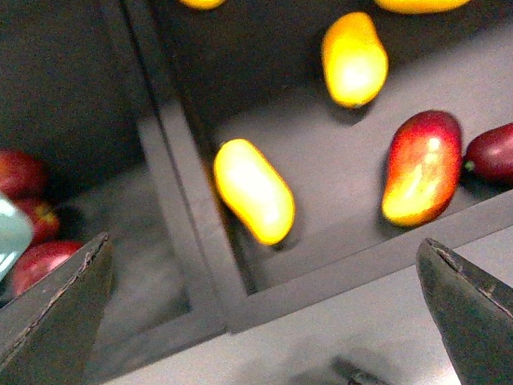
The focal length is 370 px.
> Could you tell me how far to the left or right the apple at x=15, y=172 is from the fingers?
Left: 27.4 cm.
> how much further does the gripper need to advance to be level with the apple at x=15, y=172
30.5 cm.
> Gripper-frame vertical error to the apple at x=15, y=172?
Down: 16.1 cm.
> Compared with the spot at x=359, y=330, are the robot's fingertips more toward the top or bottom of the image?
Top.
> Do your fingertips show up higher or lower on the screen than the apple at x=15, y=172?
Lower.
